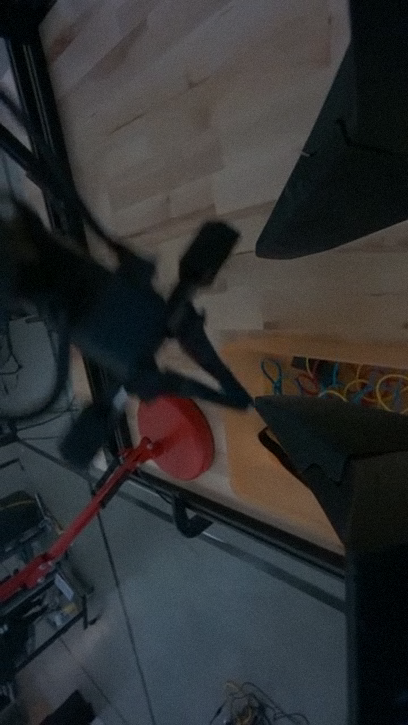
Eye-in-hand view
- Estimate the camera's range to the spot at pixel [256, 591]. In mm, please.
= 1967
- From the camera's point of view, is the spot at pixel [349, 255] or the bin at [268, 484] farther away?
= bin at [268, 484]
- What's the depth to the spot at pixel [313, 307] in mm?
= 365
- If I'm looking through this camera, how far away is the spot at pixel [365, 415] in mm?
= 82
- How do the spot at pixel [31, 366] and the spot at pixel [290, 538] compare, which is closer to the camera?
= spot at pixel [290, 538]
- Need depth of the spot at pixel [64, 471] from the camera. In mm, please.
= 3301
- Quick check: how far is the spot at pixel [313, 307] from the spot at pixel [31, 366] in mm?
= 3192
